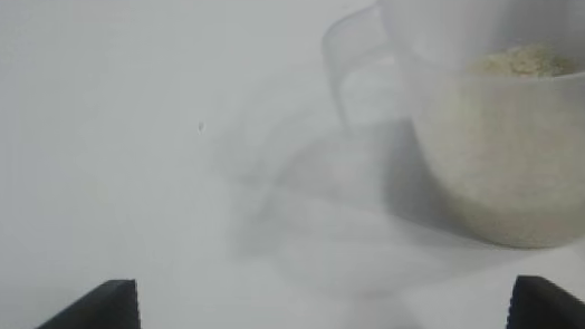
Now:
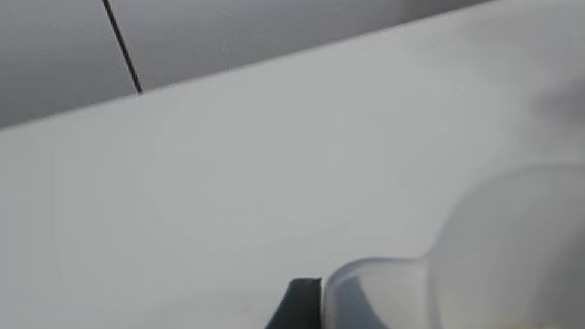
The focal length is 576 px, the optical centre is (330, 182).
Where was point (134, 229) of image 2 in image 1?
[154, 21]
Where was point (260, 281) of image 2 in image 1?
[264, 45]
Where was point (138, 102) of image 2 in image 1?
out of view
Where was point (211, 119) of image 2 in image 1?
out of view
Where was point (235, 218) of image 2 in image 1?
[240, 0]
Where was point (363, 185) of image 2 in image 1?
out of view
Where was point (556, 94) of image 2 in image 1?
out of view
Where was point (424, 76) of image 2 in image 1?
out of view
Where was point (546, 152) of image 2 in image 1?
out of view
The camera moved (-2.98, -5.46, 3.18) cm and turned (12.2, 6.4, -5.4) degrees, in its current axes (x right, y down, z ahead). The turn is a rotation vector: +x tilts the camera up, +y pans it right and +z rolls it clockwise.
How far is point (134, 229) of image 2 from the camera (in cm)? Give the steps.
In image 1: (154, 21)
Lens distortion: small
Corrected for the turn = (154, 21) rotated by (-12.2, -6.4, 5.4) degrees = (100, 125)
Disparity in y = 125 - 229 = -104 px
Pixels from centre = 125 - 182 = -57 px
Depth = (focal length × move down - pixels from centre × move ahead) / disparity = (576 × (-5.46) - (-57) × 3.18) / (-104) = (-3144.96 - (-181.26)) / (-104) = -2963.7 / (-104) = 28.5 cm
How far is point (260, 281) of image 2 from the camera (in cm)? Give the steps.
In image 1: (264, 45)
Lens distortion: small
Corrected for the turn = (264, 45) rotated by (-12.2, -6.4, 5.4) degrees = (208, 160)
Disparity in y = 160 - 281 = -121 px
Pixels from centre = 160 - 182 = -22 px
Depth = (focal length × move down - pixels from centre × move ahead) / disparity = (576 × (-5.46) - (-22) × 3.18) / (-121) = (-3144.96 - (-69.96)) / (-121) = -3075 / (-121) = 25.4 cm
